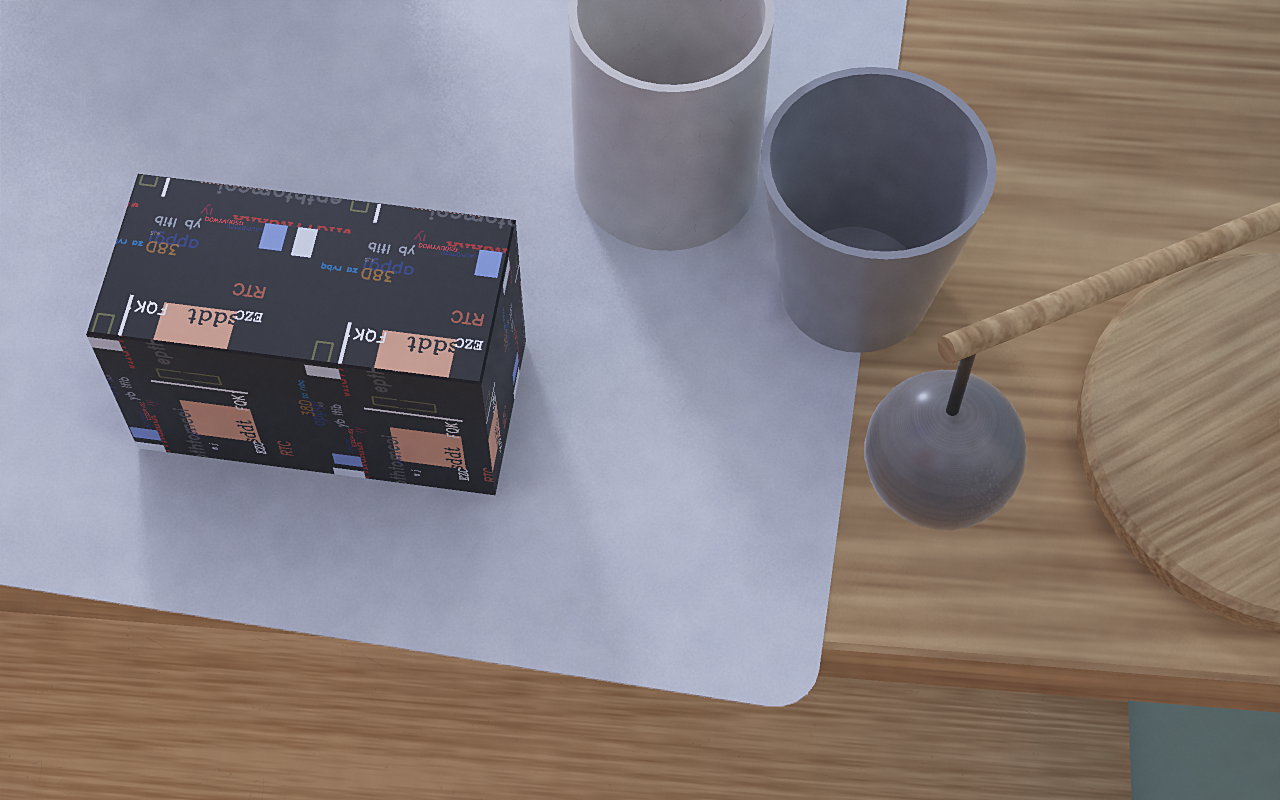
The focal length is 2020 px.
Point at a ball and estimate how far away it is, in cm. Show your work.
Location: (945, 451)
Edge pixels: (864, 450), (1026, 450)
Span in pixels = 1026 − 864 = 162 px
Actual span ≈ 4.2 cm
Distance from the camera = focal length × actual span / span in pixels = 2020 × 4.2 / 162 = 52.4 cm
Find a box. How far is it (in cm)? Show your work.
Location: (313, 332)
Edge pixels: (96, 303), (521, 359)
Span in pixels = √((521 − 96)² + (359 − 303)²) = 429 px
Actual span ≈ 14.6 cm
Distance from the camera = focal length × actual span / span in pixels = 2020 × 14.6 / 429 = 68.7 cm
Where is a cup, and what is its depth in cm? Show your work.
Location: (871, 195)
Edge pixels: (790, 317), (927, 78)
Span in pixels = √((927 − 790)² + (317 − 78)²) = 275 px
Actual span ≈ 9.8 cm
Distance from the camera = focal length × actual span / span in pixels = 2020 × 9.8 / 275 = 72.0 cm
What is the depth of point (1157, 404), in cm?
71.2
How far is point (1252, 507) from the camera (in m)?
0.693
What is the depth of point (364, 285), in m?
0.655
